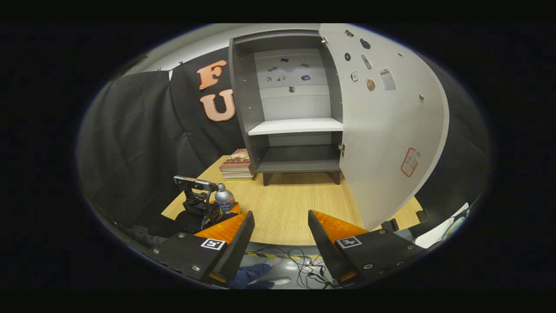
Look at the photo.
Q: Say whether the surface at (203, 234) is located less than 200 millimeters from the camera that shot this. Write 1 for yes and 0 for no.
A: 1
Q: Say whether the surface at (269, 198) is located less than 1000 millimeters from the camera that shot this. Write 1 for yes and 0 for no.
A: 1
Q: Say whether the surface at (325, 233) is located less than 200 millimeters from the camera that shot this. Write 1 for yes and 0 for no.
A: 1
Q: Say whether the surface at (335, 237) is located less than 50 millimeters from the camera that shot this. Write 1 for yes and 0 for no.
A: 0
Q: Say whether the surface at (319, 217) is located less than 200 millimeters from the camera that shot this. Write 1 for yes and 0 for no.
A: 1
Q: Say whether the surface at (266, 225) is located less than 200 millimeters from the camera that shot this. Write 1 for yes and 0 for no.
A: 0
